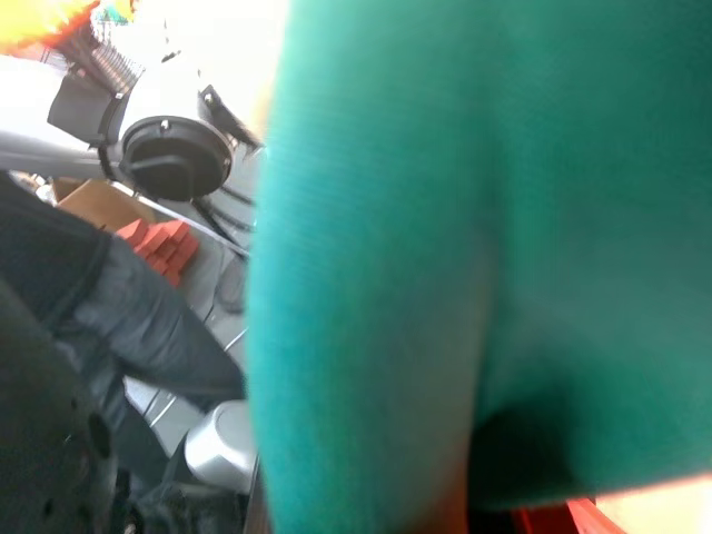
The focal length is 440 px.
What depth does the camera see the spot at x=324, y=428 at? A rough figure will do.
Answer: Approx. 56 millimetres.
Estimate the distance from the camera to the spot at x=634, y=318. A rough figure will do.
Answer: Approx. 59 millimetres.
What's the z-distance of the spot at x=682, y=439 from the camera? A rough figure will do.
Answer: Approx. 60 millimetres.
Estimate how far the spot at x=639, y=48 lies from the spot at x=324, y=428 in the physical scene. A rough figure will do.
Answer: Approx. 60 millimetres.
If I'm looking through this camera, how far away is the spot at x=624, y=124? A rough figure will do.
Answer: Approx. 54 millimetres.
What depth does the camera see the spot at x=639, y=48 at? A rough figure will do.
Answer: Approx. 52 millimetres.
